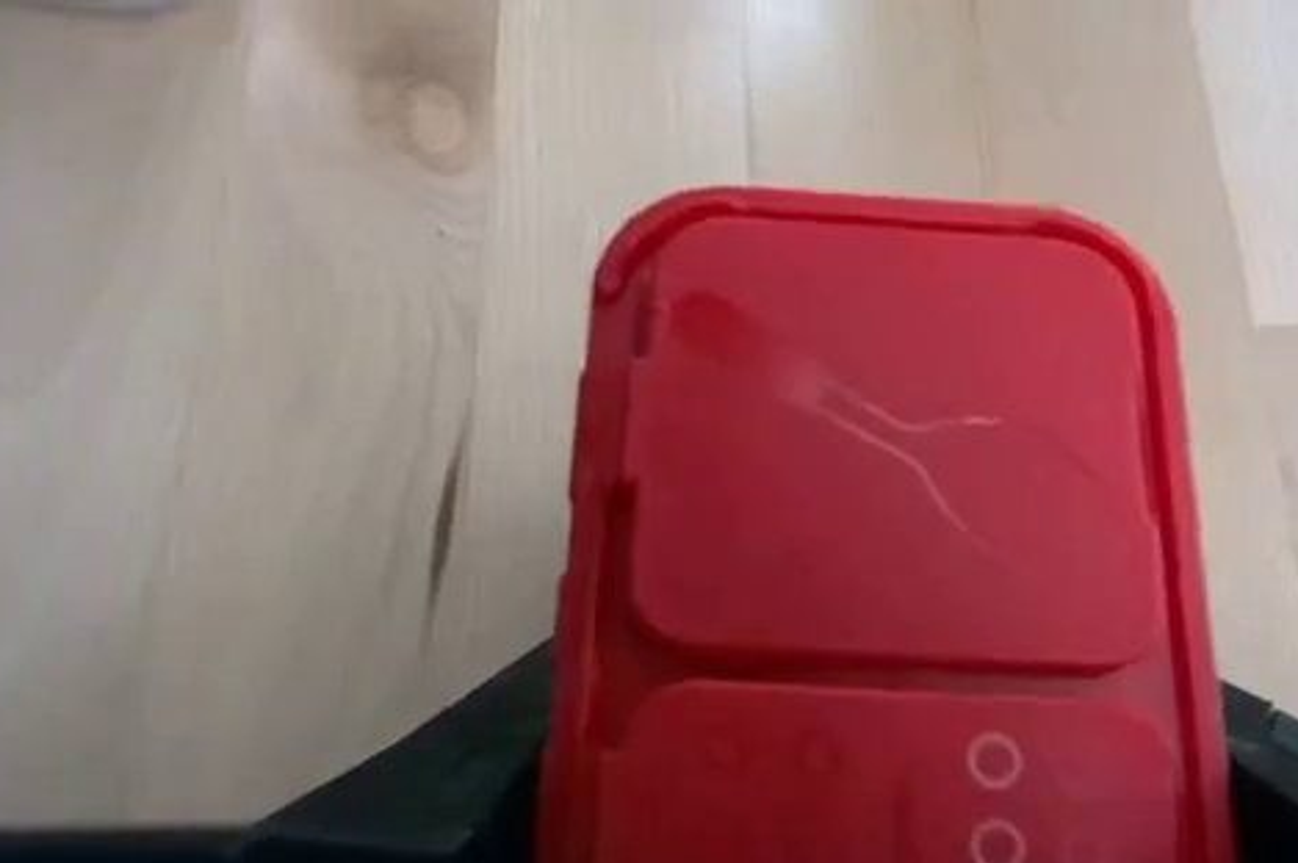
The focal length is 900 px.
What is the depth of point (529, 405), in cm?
14.9
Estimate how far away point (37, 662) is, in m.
0.132
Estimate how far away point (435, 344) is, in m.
0.151
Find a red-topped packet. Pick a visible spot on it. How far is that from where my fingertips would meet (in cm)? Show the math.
Where the fingertips would meet: at (814, 651), depth ≈ 10.9 cm
Red-topped packet: at (884, 764), depth ≈ 5.7 cm
Forward = object depth − fingertip depth = 5.7 − 10.9 = -5.2 cm
Right of the fingertips ≈ -0.1 cm
Down from the fingertips ≈ -0.2 cm
Total distance = √(forward² + right² + down²) = √((-5.2)² + (-0.1)² + (-0.2)²) = 5.2 cm
